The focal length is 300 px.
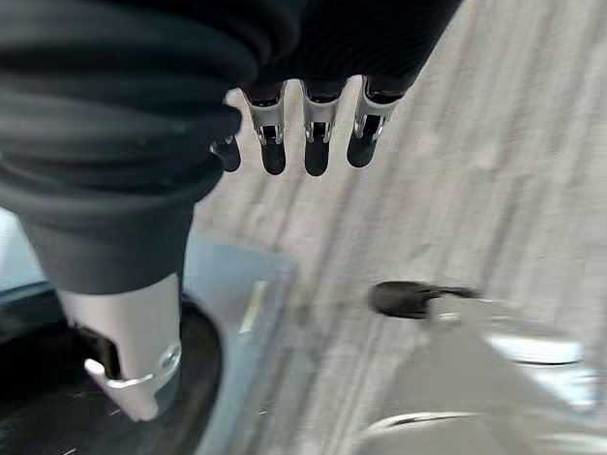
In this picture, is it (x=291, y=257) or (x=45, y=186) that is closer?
(x=45, y=186)

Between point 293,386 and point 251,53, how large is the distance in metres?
0.668

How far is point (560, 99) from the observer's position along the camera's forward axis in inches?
23.34

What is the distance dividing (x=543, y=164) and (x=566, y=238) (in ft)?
0.456

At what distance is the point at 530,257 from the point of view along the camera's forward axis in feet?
1.830

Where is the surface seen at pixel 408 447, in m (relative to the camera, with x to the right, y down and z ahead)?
(0.074, 0.156, 0.212)

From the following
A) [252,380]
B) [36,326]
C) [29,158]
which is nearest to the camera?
[29,158]

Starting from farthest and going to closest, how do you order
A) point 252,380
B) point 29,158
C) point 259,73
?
1. point 252,380
2. point 259,73
3. point 29,158

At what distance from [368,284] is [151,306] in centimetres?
58.1

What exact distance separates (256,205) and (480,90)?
0.513m

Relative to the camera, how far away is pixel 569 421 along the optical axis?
0.702ft

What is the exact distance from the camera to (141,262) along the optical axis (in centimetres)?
5.9

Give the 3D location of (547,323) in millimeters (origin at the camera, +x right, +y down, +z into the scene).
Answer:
(413, 164, 530)

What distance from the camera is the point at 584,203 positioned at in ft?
1.816

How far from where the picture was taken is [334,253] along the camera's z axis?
644mm

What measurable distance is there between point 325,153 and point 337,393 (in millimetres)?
561

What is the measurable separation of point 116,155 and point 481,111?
0.717 meters

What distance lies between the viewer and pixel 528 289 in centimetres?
54.8

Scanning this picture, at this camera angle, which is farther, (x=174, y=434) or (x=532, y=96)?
(x=532, y=96)

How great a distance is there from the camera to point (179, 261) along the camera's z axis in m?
0.068

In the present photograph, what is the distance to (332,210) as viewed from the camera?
0.662m

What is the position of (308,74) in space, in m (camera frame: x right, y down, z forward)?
(0.001, -0.041, 0.084)

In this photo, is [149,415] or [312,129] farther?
[312,129]
